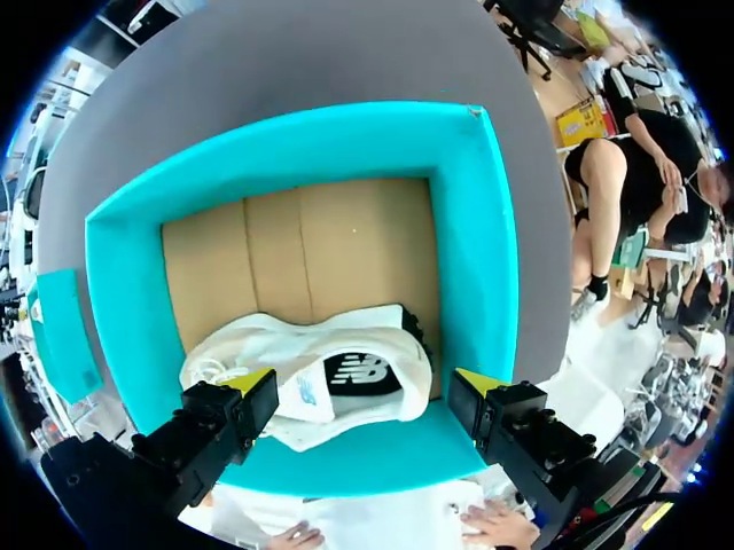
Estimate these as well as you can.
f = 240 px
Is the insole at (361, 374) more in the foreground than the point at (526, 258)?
yes

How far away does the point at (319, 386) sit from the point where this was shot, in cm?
17.2 centimetres

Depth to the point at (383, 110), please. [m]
0.115 metres

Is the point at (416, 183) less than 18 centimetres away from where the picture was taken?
no

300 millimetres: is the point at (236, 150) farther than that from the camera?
no

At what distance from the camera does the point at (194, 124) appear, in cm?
23.3 centimetres

